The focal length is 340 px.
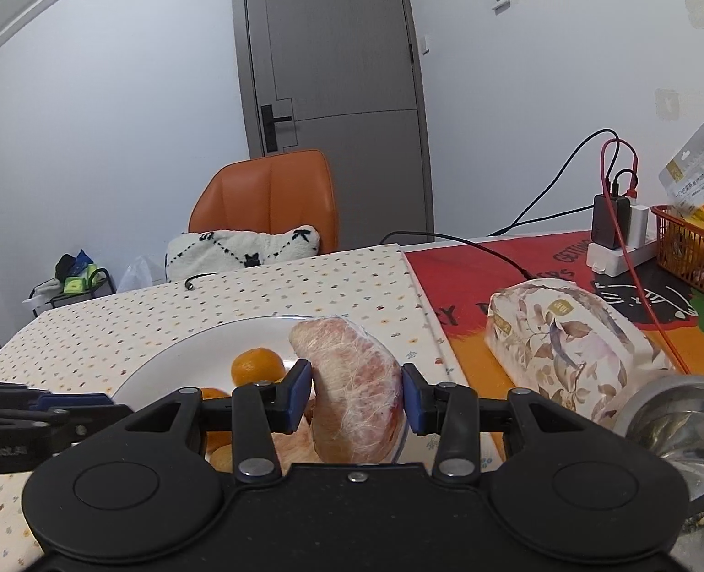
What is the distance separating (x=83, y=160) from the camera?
1.410 meters

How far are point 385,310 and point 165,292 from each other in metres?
0.354

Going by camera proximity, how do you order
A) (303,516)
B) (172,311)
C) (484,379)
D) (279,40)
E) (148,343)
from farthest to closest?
(279,40)
(172,311)
(148,343)
(484,379)
(303,516)

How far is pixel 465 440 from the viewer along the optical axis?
2.59 inches

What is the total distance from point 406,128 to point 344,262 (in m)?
1.394

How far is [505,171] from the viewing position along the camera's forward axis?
3.266ft

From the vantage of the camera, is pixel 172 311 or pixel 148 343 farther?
pixel 172 311

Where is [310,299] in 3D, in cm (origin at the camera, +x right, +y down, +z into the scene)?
(-4.9, 1.5, 39.7)

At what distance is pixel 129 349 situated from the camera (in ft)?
1.103

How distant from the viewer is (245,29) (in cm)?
128.7

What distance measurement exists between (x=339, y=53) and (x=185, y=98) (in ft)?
2.666

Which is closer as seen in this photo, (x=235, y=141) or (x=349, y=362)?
(x=349, y=362)

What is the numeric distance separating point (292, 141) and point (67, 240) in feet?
5.036

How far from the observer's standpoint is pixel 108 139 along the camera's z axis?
1402mm

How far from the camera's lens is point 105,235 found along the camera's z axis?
1606mm

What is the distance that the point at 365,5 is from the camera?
1309 millimetres

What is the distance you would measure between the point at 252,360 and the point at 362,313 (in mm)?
150

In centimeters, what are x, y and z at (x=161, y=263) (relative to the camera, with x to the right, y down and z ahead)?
(-107.5, -13.0, 171.7)

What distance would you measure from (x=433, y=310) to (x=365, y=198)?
148.9 centimetres

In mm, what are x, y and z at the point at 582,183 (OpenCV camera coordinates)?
(544, -244, 647)

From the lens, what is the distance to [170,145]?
4.887 ft

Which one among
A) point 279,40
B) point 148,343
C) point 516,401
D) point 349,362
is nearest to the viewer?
point 516,401

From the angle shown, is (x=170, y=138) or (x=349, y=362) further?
(x=170, y=138)
